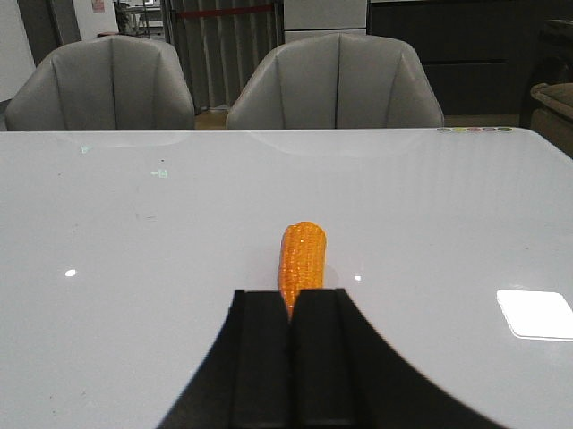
The cob at pixel x=302, y=259: less than 23 centimetres from camera? Answer in JSON.

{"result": false}

Order point x=408, y=162 and point x=525, y=302 by distance to the camera: which is closest? Answer in JSON.

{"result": "point x=525, y=302"}

Estimate the distance between the camera and point x=74, y=86. Answer in centimetres. Answer in JSON.

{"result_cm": 121.5}

What's the camera depth reading for point x=47, y=361? Answer in centimetres. Answer in JSON.

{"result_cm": 35.6}

